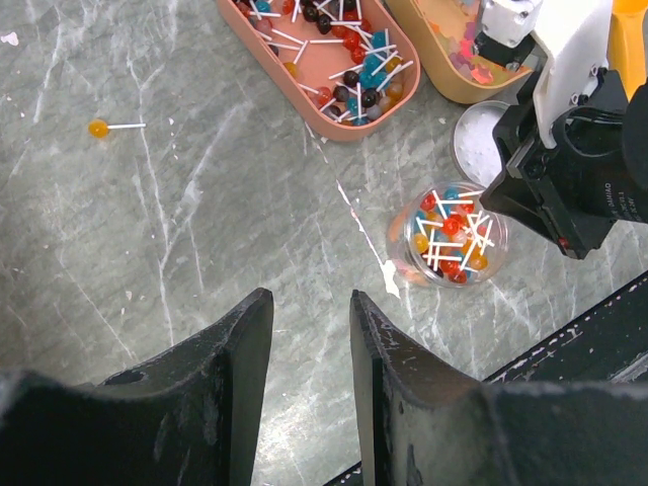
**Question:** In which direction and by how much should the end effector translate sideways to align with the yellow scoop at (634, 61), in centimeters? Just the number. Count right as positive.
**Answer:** 29.0

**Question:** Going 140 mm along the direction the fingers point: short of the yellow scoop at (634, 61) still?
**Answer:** Yes

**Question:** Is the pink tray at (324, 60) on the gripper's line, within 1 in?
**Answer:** No

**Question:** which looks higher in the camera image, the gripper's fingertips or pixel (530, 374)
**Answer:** The gripper's fingertips

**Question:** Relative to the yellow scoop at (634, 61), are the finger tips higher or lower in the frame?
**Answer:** Lower

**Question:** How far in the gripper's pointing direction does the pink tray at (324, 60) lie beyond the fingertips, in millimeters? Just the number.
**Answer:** 283

